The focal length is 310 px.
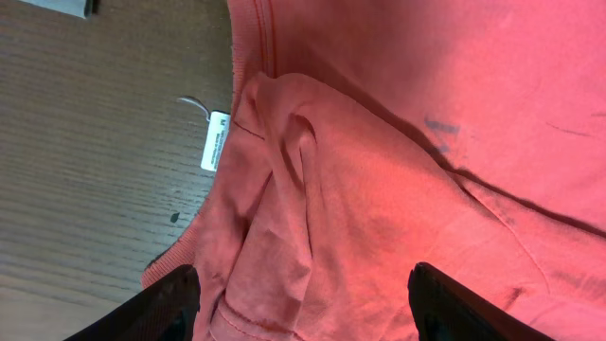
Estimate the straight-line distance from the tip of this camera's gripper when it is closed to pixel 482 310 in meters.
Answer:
0.05

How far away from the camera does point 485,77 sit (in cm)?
17.0

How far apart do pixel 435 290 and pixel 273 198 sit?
0.329 ft

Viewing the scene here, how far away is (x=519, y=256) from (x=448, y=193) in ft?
0.23

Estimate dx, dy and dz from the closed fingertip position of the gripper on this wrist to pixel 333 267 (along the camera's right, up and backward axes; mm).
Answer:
(17, -22, -81)

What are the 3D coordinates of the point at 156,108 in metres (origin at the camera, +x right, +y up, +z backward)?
(-0.078, 0.033, -0.161)

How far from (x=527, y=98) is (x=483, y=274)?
11.2 centimetres

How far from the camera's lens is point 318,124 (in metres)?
0.16

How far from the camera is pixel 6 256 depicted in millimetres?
170

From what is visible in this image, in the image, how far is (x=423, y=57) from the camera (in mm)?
167

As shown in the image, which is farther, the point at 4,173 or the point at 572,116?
the point at 572,116

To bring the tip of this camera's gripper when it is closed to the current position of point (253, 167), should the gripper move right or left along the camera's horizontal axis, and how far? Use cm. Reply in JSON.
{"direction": "left", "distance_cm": 2.6}

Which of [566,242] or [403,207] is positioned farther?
[566,242]

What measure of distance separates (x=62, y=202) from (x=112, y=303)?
0.07 metres

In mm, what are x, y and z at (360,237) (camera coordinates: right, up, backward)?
(31, -38, -178)

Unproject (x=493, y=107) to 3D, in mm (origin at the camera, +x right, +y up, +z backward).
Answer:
(108, 37, -176)

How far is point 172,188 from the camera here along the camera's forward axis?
0.17 m

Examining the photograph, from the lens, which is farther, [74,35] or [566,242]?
[566,242]

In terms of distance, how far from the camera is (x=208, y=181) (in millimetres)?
172

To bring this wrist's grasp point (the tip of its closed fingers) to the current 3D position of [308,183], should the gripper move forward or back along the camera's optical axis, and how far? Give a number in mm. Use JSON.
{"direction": "forward", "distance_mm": 68}

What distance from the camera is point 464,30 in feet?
0.54

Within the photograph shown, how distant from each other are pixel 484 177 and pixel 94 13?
23.0cm

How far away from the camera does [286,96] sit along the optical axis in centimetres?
15.3

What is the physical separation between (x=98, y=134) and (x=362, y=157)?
0.14 metres

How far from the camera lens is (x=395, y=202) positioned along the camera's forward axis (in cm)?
17.5
